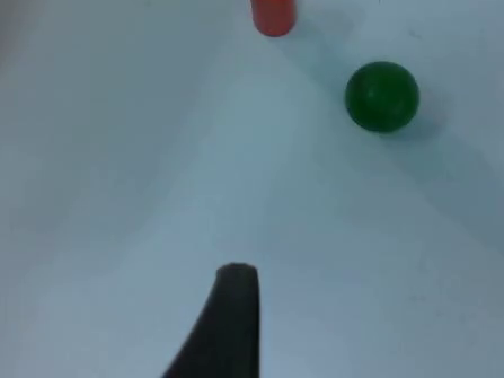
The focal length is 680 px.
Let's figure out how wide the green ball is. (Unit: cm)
4.3 centimeters
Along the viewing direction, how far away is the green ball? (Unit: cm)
40.8 centimeters
